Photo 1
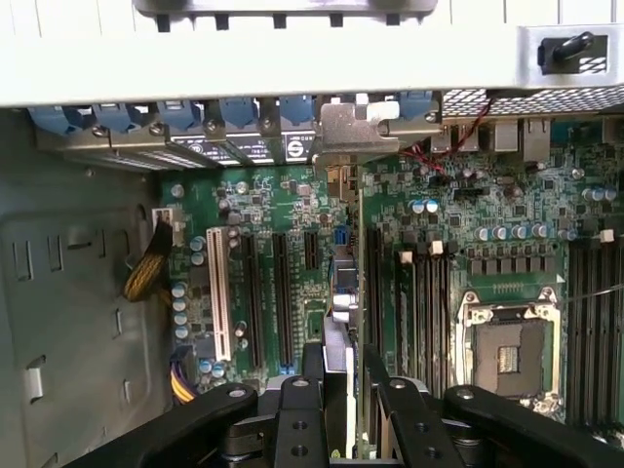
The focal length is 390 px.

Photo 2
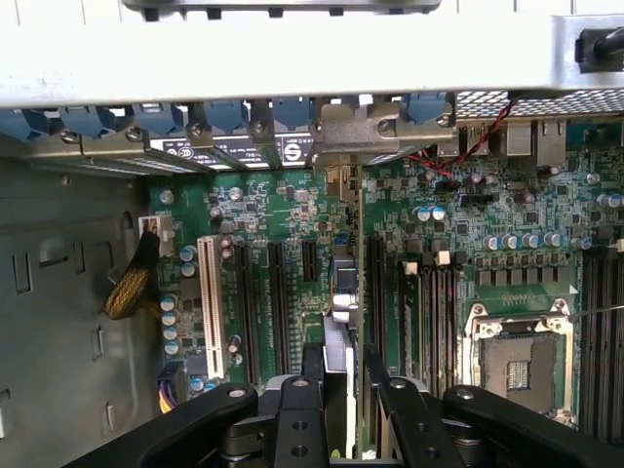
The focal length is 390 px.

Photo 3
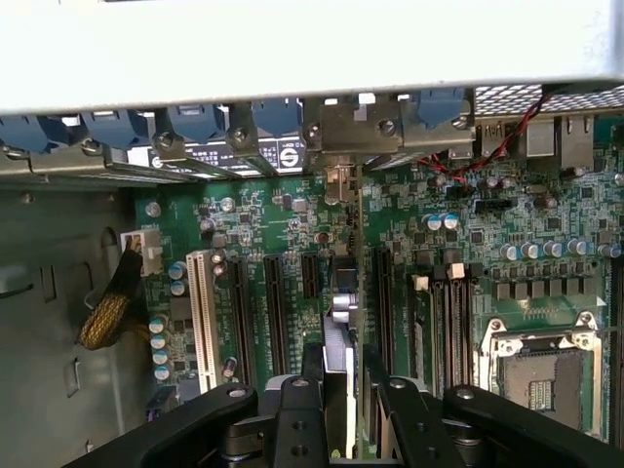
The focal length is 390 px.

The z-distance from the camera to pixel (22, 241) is 137 mm.
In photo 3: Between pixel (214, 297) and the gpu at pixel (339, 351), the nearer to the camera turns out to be the gpu at pixel (339, 351).
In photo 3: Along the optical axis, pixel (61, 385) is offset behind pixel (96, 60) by 92 mm.
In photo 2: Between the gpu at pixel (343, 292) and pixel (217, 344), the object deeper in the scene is pixel (217, 344).
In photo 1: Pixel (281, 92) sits 100 mm from the camera.
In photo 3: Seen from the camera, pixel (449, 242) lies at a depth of 221 mm.
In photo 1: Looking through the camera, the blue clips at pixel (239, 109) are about 128 mm away.
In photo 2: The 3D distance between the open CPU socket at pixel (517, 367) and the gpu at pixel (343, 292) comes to 178 mm.
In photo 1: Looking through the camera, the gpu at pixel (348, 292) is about 146 mm away.
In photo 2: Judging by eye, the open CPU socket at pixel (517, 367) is 254 mm from the camera.
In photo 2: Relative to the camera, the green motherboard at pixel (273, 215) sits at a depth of 238 mm.
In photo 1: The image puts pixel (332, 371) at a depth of 122 mm.
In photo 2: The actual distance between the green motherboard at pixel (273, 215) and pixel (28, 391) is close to 146 mm.
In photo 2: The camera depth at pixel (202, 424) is 87 mm.
